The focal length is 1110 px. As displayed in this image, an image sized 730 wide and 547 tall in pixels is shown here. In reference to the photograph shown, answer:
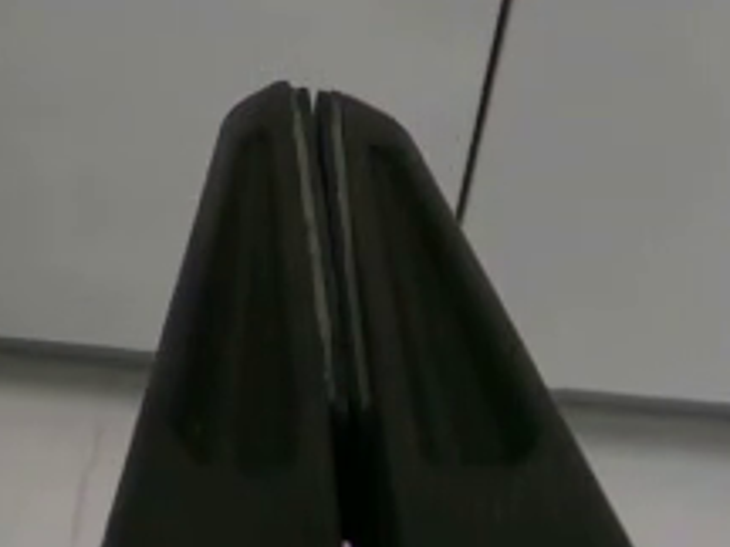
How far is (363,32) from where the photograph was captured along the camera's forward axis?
0.483 metres

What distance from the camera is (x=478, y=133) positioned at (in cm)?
53.6

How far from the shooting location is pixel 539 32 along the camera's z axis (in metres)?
0.479

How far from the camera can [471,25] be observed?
1.566 ft

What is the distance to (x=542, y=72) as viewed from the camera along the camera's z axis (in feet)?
1.637

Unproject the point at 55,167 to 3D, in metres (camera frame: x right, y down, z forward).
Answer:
(-0.162, -0.054, 0.558)

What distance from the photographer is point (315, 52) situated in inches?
19.40

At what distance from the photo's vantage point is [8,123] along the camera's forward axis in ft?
1.739

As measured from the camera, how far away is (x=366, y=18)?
1.559ft

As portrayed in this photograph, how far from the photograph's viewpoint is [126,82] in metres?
0.508
